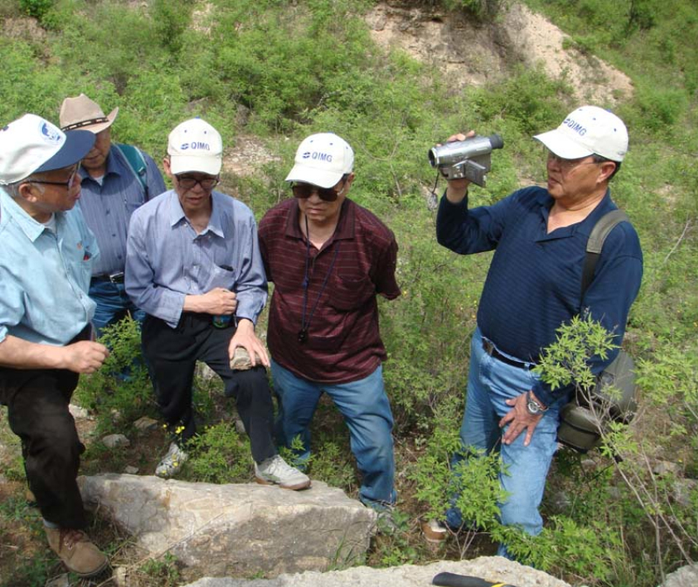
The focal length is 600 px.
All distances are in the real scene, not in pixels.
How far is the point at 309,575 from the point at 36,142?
6.81ft

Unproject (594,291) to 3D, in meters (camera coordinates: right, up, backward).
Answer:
(1.04, 0.01, -2.55)

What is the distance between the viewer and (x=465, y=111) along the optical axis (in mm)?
9414

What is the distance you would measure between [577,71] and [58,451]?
47.2 ft

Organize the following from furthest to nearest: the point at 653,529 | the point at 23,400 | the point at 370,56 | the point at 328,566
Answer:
1. the point at 370,56
2. the point at 653,529
3. the point at 328,566
4. the point at 23,400

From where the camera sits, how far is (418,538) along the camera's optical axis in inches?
136

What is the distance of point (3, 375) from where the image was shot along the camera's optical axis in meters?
2.49

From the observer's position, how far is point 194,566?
2.74 metres

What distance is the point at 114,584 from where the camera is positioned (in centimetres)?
267

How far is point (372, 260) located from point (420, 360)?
114 cm

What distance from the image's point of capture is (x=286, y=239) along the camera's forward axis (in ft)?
10.1

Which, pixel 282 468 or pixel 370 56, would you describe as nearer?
pixel 282 468

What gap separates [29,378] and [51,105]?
5.09 metres

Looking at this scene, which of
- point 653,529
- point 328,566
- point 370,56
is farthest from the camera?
point 370,56

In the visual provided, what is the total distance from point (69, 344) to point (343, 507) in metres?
1.50

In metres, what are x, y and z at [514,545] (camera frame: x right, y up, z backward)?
(0.77, -1.18, -2.81)

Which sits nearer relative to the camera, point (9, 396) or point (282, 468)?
point (9, 396)

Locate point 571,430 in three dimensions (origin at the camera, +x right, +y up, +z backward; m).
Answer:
(1.03, -0.64, -2.79)

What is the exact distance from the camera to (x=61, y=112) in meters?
3.93

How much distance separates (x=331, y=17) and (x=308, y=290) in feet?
31.2

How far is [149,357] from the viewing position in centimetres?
322

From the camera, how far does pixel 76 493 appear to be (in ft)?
8.51

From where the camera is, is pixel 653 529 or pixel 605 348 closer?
pixel 605 348
